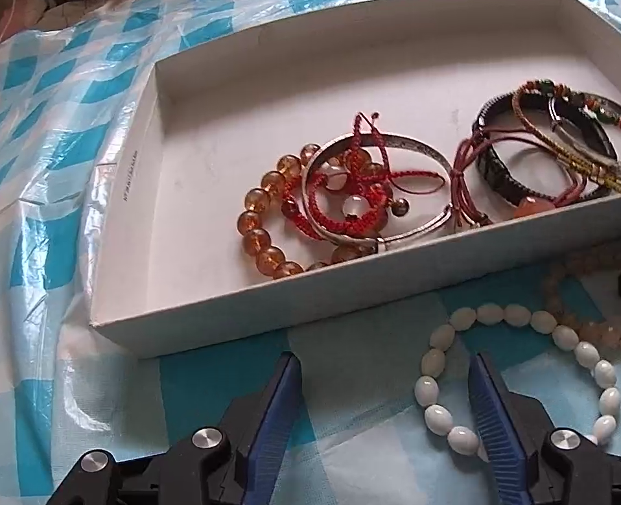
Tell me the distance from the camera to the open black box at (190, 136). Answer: I don't see an open black box.
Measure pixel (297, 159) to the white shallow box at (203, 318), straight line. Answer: 0.089m
